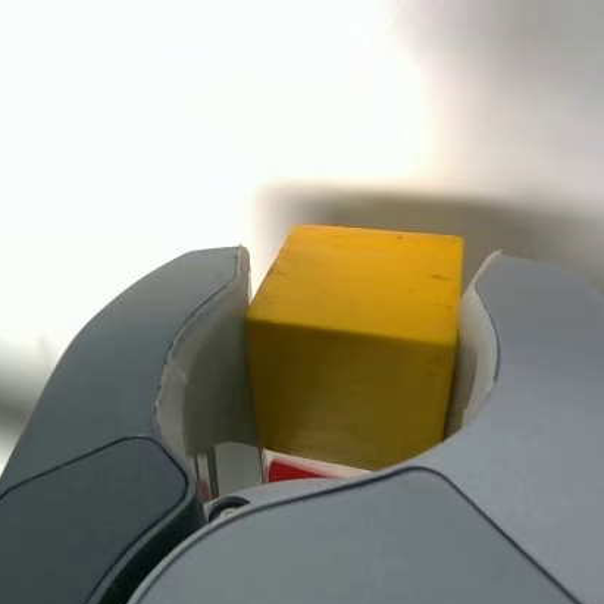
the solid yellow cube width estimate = 0.04 m
